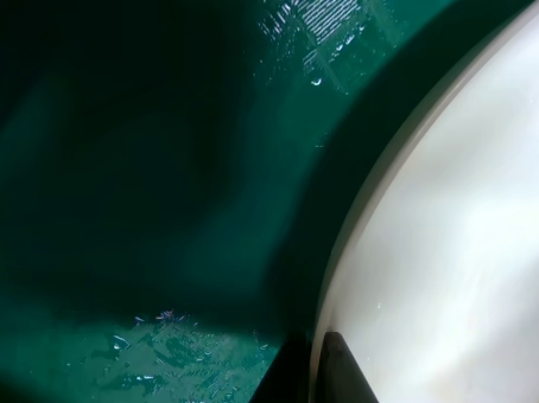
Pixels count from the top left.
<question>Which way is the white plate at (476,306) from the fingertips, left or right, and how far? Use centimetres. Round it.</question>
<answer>It's 5 centimetres right.</answer>
